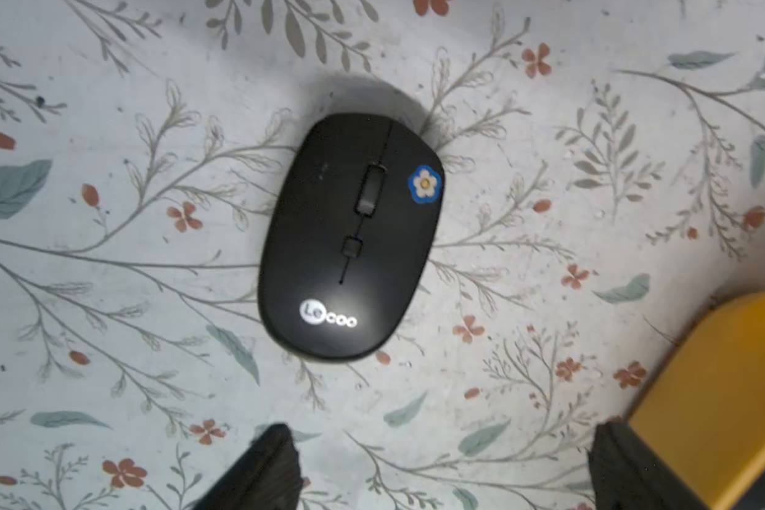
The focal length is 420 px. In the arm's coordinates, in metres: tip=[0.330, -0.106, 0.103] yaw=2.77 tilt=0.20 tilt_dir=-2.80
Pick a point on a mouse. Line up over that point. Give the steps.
Mouse: pixel (353, 240)
Spot straight below the gripper: (415, 293)
Error right in the image ≈ -0.020 m
Error up in the image ≈ 0.022 m
Image right, in the arm's axes = (cos(yaw), sin(yaw)) = (cos(2.77), sin(2.77)) = (-0.932, 0.363)
Image up, in the arm's axes = (-sin(yaw), cos(yaw)) = (-0.363, -0.932)
Move = error right · image right + error up · image up = -0.020 · (-0.932, 0.363) + 0.022 · (-0.363, -0.932) = (0.011, -0.028) m
Target = tip + move = (0.330, -0.106) + (0.011, -0.028) = (0.341, -0.134) m
Distance to move = √(0.011² + (-0.028)²) = 0.030 m
Lined up already (within 0.02 m)? 0.030 ≥ 0.02, so no
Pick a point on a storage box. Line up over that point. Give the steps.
Storage box: pixel (747, 351)
Spot straight below the gripper: (415, 293)
Error right in the image ≈ 0.137 m
Error up in the image ≈ -0.031 m
Image right, in the arm's axes = (cos(yaw), sin(yaw)) = (cos(2.77), sin(2.77)) = (-0.932, 0.363)
Image up, in the arm's axes = (-sin(yaw), cos(yaw)) = (-0.363, -0.932)
Move = error right · image right + error up · image up = 0.137 · (-0.932, 0.363) + (-0.031) · (-0.363, -0.932) = (-0.116, 0.079) m
Target = tip + move = (0.330, -0.106) + (-0.116, 0.079) = (0.214, -0.027) m
Distance to move = √((-0.116)² + 0.079²) = 0.140 m
Lined up already (within 0.02 m)? 0.140 ≥ 0.02, so no
